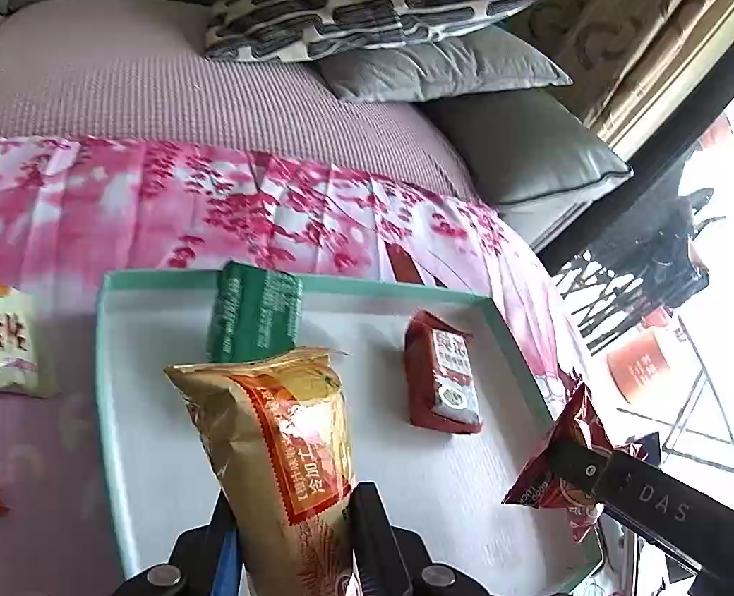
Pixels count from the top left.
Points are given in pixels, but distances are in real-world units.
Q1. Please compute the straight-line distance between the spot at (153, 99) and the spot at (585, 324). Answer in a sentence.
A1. I'd say 1.456 m.

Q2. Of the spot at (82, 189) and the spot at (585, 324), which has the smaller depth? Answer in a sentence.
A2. The spot at (82, 189) is closer.

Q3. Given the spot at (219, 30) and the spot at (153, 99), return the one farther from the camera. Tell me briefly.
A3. Looks like the spot at (219, 30).

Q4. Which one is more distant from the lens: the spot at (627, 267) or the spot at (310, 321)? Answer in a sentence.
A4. I'd go with the spot at (627, 267).

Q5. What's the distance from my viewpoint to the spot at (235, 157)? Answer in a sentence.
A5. The depth is 0.361 m.

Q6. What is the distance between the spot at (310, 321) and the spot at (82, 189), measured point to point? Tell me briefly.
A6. 0.184 m

